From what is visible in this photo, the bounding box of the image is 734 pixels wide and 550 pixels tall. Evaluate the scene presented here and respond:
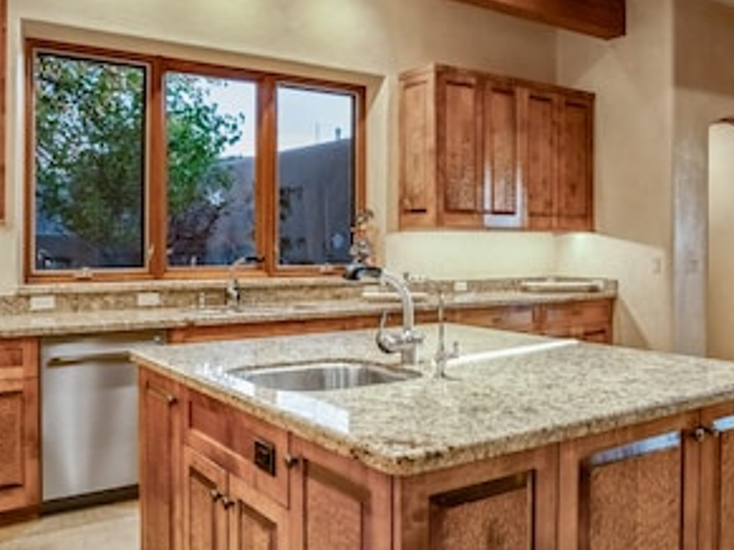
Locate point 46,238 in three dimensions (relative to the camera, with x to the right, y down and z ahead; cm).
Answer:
(-176, -21, 435)

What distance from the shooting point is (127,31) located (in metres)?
4.32

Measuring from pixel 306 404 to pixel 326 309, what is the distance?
8.94ft

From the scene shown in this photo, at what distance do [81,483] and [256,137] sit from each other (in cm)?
236

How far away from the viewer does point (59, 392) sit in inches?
144

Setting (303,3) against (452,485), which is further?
(303,3)

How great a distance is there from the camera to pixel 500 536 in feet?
5.13

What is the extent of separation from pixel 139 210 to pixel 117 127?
19.8 inches

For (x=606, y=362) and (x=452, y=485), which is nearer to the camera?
(x=452, y=485)

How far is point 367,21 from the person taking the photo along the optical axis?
5197 mm

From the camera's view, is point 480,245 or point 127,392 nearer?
point 127,392

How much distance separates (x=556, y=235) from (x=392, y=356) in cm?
415

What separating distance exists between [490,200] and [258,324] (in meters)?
2.06

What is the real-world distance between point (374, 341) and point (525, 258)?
11.9ft

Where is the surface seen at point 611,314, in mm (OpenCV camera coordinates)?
(1944, 305, 5822)

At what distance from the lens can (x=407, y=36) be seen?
5406mm

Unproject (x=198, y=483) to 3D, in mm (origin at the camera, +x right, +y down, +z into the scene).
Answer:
(-482, 602, 2257)

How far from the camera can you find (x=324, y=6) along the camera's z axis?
5012mm

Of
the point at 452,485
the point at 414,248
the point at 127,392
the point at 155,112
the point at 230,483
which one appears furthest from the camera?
the point at 414,248

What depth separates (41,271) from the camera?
14.2 ft

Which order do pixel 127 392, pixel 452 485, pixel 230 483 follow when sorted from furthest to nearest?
pixel 127 392 > pixel 230 483 > pixel 452 485

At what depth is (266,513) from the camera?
1.86 metres

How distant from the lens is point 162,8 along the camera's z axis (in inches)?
174
